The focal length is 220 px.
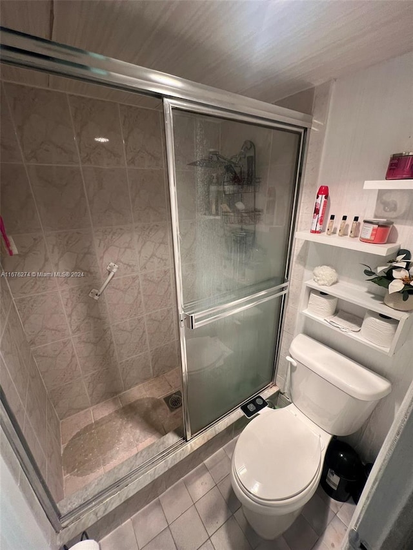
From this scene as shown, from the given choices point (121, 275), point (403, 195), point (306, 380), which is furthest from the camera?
point (121, 275)

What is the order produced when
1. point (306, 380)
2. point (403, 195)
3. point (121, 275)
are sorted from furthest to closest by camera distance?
point (121, 275)
point (306, 380)
point (403, 195)

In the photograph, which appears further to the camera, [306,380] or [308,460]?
[306,380]

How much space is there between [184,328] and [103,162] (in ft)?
3.58

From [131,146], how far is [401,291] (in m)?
1.59

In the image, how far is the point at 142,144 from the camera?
1411 millimetres

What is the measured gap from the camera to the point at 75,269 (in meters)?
1.42

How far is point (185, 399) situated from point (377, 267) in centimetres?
118

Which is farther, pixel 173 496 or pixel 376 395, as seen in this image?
pixel 173 496

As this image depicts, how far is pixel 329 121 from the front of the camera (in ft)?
3.56

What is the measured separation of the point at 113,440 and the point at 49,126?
1943mm

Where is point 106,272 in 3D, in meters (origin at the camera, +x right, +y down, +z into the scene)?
(-0.69, -0.02, 1.53)

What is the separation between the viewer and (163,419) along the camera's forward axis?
1.64m

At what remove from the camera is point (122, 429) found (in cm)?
158

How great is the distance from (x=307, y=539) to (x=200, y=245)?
155cm

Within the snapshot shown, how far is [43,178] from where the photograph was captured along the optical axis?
3.92 ft

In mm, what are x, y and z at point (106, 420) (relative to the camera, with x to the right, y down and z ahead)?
(-740, 1078, 1646)

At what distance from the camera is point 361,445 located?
1268 millimetres

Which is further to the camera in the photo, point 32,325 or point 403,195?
point 32,325

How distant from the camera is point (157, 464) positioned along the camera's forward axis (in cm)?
120

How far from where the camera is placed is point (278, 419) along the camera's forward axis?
1.22 m

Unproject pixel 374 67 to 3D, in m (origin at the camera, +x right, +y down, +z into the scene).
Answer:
(0.69, -0.85, 0.91)

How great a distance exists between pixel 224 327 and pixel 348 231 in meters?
0.82
